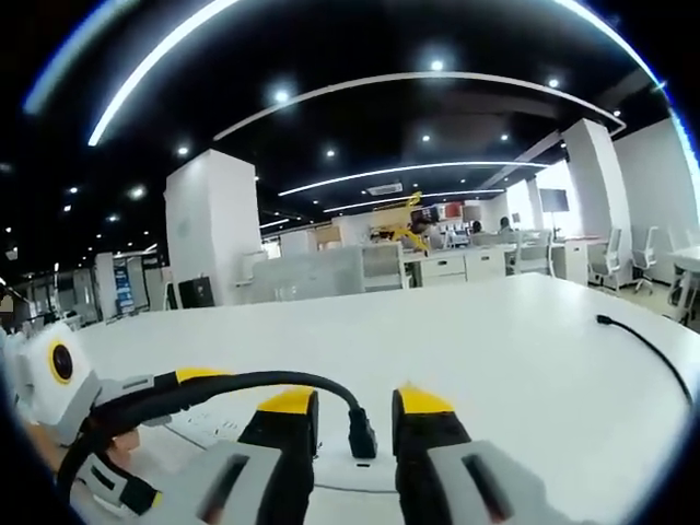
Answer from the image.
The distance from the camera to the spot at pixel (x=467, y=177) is 504.3 centimetres.
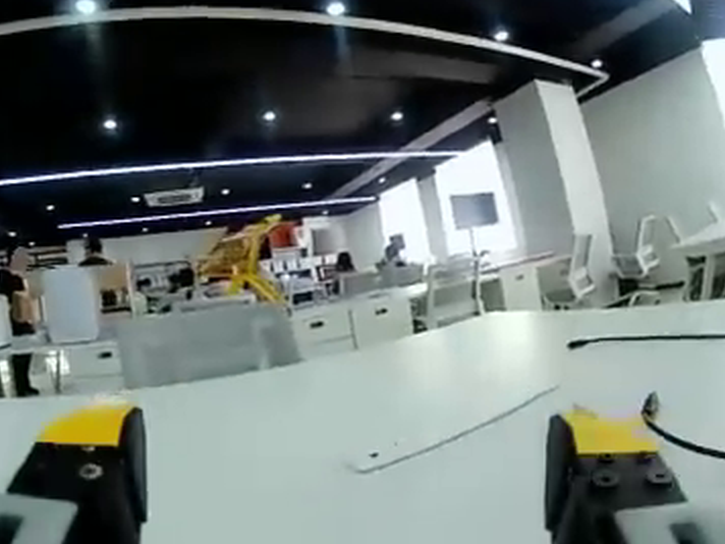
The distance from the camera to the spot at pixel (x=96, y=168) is 447.4 centimetres.
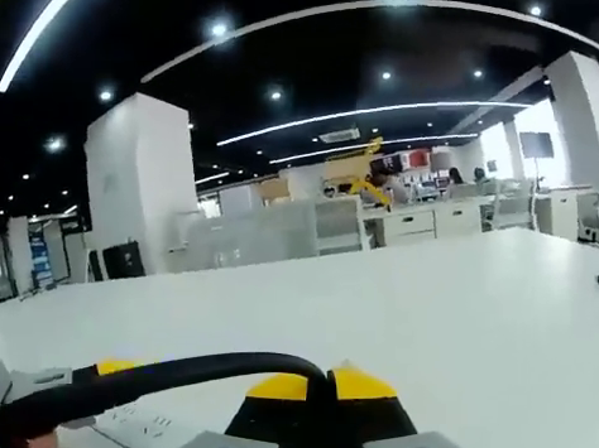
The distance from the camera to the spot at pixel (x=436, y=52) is 283.5 centimetres.
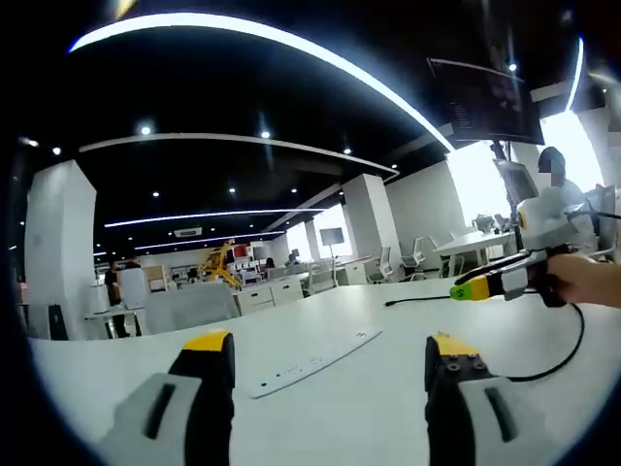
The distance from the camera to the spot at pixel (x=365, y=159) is 401.5 centimetres.
